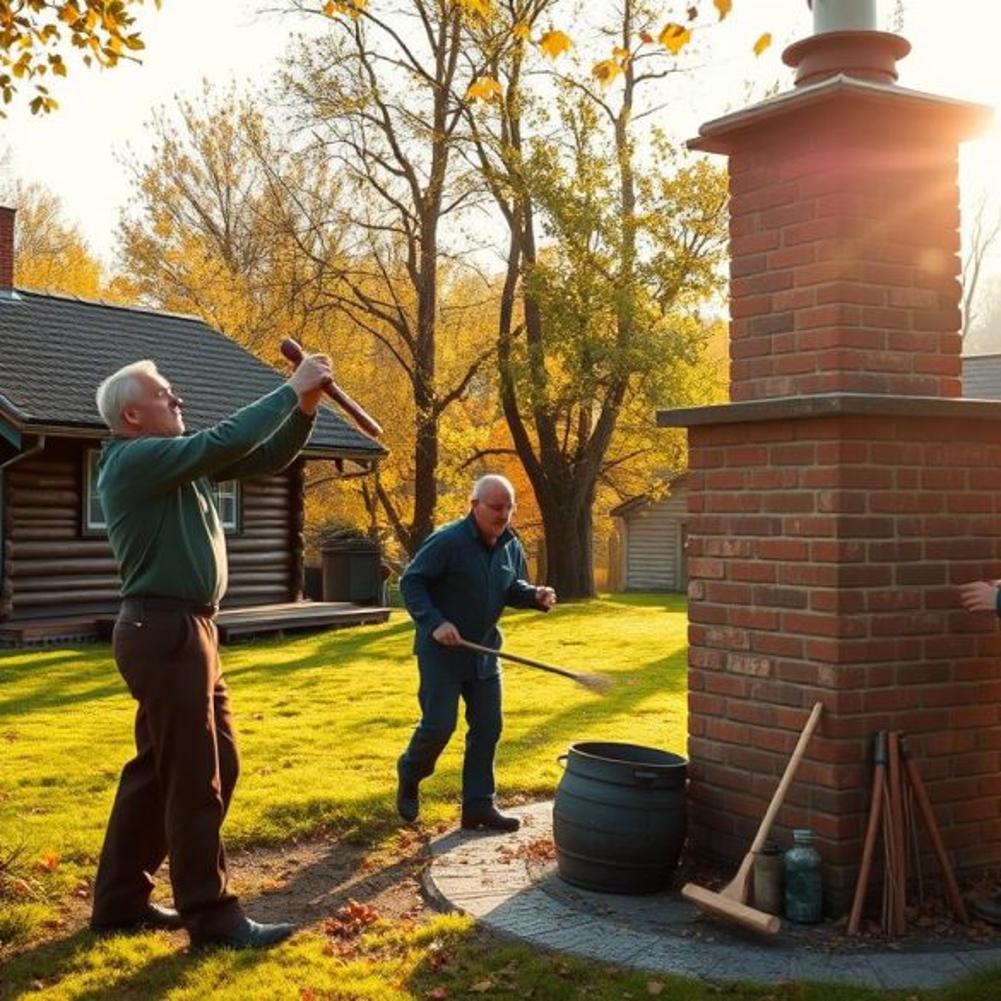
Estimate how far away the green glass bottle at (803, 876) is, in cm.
482.4
